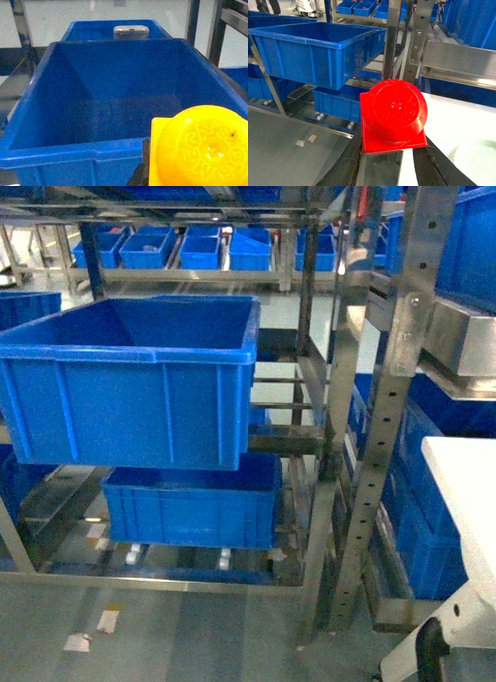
**Question:** Would you say the yellow block near (208, 169) or the point at (64, 179) is farther from the camera?
**Answer:** The point at (64, 179).

**Question:** Would you say the point at (99, 126) or the point at (54, 174) is farther from the camera?
**Answer:** The point at (99, 126).

**Question:** Would you say the point at (186, 160) or the point at (103, 150) is farther from the camera?
**Answer:** The point at (103, 150).

